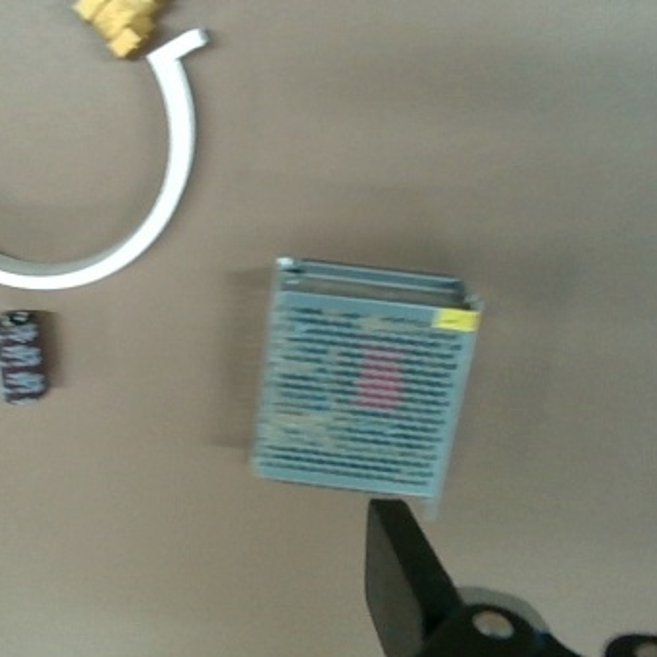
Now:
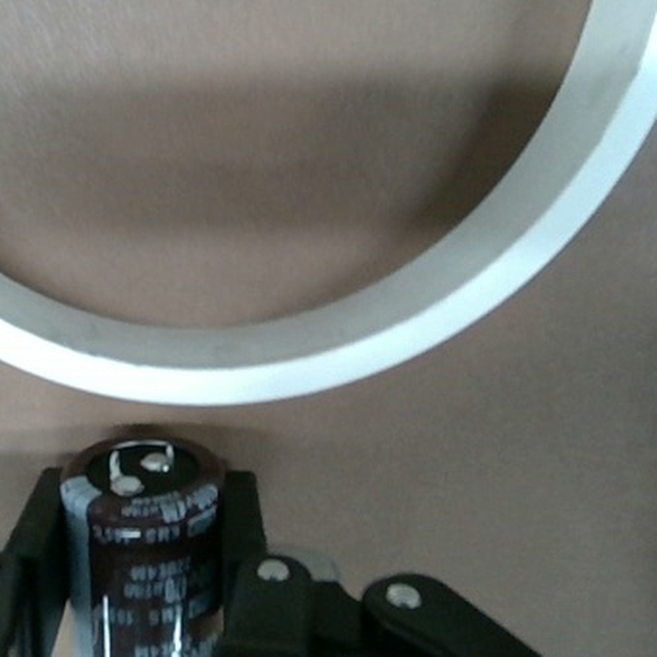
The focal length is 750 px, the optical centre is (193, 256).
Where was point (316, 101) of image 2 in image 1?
[81, 186]
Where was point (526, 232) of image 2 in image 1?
[133, 239]
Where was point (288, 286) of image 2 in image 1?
[73, 250]
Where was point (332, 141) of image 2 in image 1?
[87, 200]
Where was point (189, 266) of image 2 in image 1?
[38, 241]
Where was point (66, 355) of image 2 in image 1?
out of view
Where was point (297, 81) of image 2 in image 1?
[75, 179]
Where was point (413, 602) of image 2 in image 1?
on the gripper
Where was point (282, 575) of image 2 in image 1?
on the gripper
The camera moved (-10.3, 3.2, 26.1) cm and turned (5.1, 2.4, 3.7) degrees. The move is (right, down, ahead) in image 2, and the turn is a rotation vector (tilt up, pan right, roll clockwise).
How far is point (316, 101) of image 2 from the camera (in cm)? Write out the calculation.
Same point in image 1: (81, 186)
Lens distortion: small
Without the rotation = (81, 186) rotated by (-5.1, -2.4, -3.7) degrees = (47, 261)
Disparity in x = 47 - 316 = -269 px
Pixels from centre = 47 - 193 = -146 px
Depth = (focal length · move right - pixels from centre · move ahead) / disparity = (750 · (-10.3) - (-146) · 26.1) / (-269) = (-7725 - (-3810.6)) / (-269) = -3914.4 / (-269) = 14.6 cm
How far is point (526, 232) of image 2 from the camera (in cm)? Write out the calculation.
Same point in image 1: (133, 239)
Lens distortion: small
Without the rotation = (133, 239) rotated by (-5.1, -2.4, -3.7) degrees = (102, 311)
Disparity in x = 102 - 526 = -424 px
Pixels from centre = 102 - 193 = -91 px
Depth = (focal length · move right - pixels from centre · move ahead) / disparity = (750 · (-10.3) - (-91) · 26.1) / (-424) = (-7725 - (-2375.1)) / (-424) = -5349.9 / (-424) = 12.6 cm
